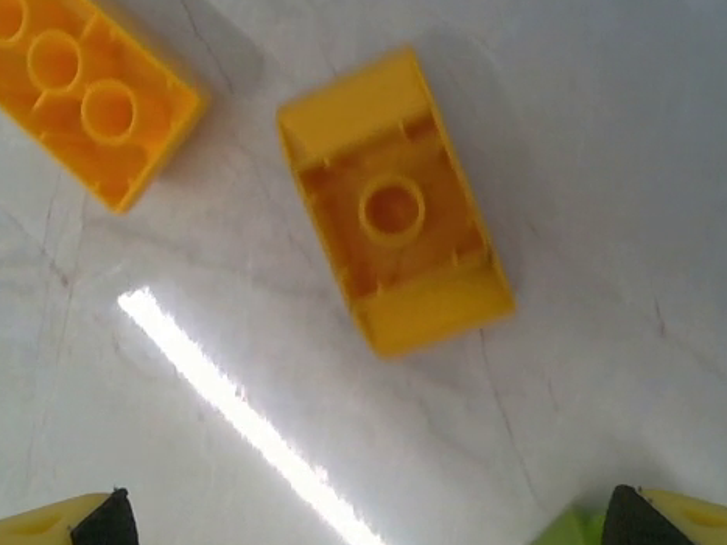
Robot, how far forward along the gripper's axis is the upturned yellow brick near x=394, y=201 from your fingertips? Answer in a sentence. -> It's 5.1 cm.
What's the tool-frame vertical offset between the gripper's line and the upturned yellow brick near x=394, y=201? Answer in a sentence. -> Shift 3.5 cm up to line up.
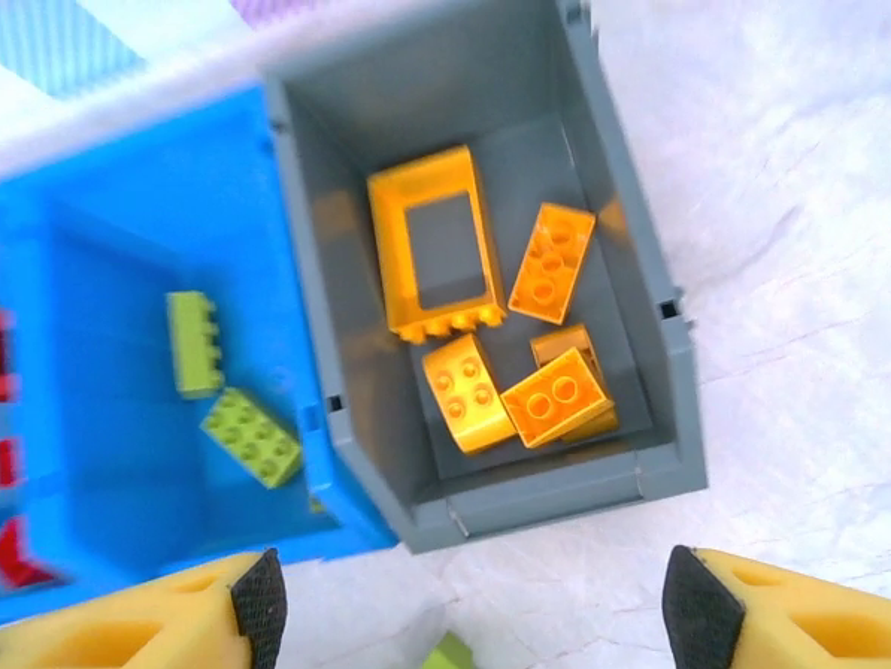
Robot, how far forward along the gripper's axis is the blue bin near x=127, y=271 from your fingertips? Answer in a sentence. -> It's 28.3 cm.
